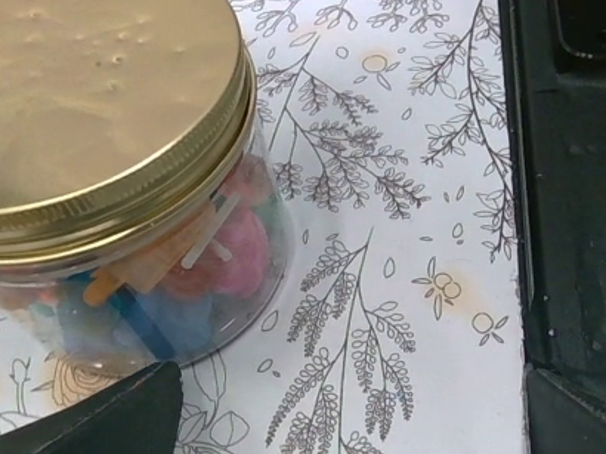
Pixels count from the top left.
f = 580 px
* **the lid at (x=74, y=83) z-depth (inches):** 4
* **the lollipop tin at (x=83, y=172) z-depth (inches):** 4
* **fingertip-to-lid at (x=74, y=83) lateral offset (inches; positive means right):** -2
* **the lollipop tin at (x=83, y=172) left-right relation to gripper:** left
